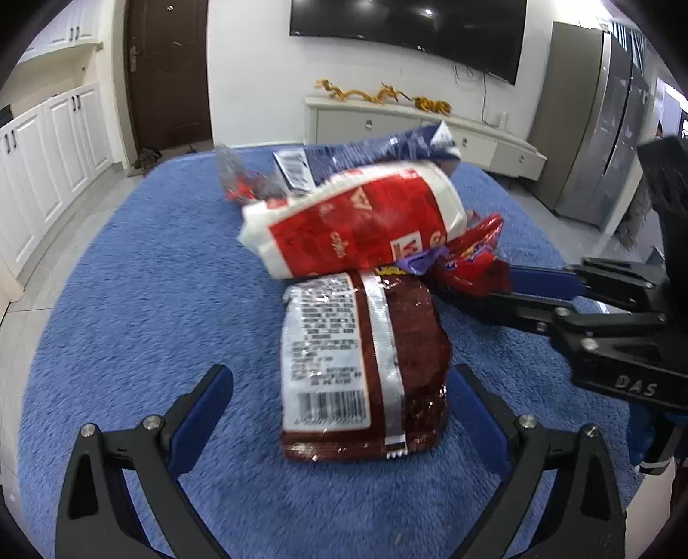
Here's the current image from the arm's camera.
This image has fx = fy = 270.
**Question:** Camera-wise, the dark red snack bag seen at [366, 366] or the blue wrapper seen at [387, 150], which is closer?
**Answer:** the dark red snack bag

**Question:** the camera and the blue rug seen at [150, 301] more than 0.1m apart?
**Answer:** yes

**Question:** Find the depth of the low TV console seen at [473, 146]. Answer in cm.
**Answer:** ~135.0cm

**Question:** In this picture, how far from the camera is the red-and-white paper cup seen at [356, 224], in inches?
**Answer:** ~5.7in

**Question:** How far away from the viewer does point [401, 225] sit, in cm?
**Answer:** ~14.8cm

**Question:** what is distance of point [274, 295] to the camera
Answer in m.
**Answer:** ~0.192m

